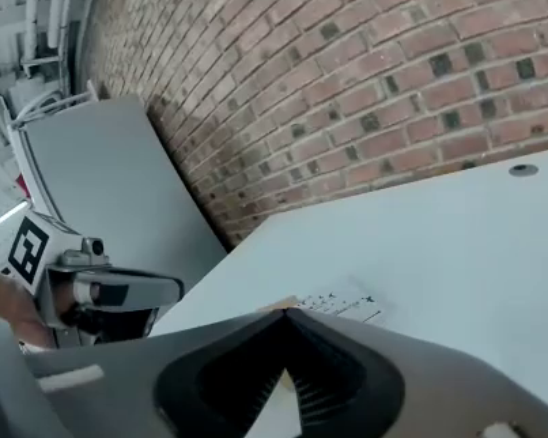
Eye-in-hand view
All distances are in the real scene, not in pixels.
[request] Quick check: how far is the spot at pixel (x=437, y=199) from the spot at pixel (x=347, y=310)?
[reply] Roughly 28cm.
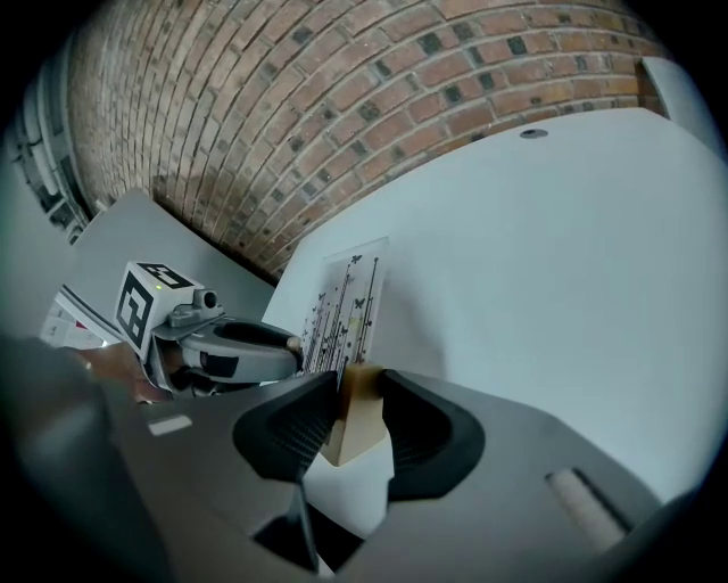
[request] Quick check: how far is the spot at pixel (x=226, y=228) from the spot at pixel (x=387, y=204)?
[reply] Roughly 70cm.
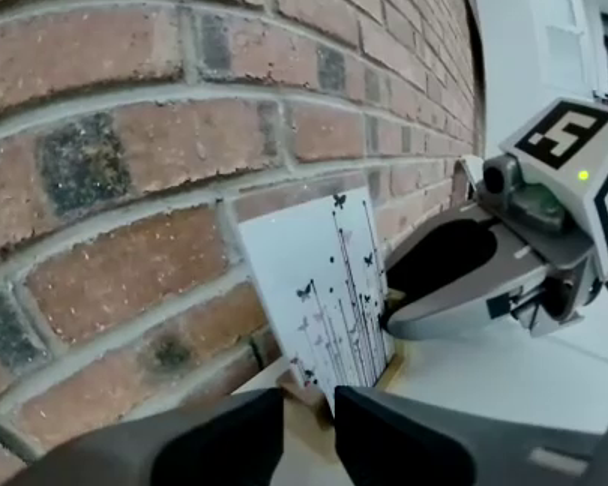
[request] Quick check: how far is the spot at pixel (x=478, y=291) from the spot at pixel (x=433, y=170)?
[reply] Roughly 44cm.
